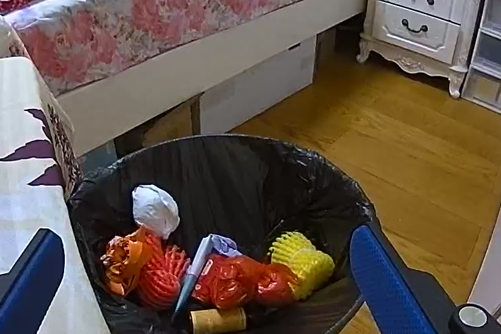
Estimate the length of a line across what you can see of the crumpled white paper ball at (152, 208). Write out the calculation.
True size: about 5.6 cm
Opposite edges: (131, 195), (178, 223)
Size in pixels = sqrt((178 - 131)^2 + (223 - 195)^2) = 55 px
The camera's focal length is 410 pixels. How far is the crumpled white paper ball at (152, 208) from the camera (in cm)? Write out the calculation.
Depth = focal length * true size / size in pixels = 410 * 5.6 / 55 = 41.7 cm
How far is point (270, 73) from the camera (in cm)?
144.3
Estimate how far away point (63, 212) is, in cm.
26.8
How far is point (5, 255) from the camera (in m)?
0.23
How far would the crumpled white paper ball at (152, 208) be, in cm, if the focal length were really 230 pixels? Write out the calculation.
Depth = focal length * true size / size in pixels = 230 * 5.6 / 55 = 23.4 cm
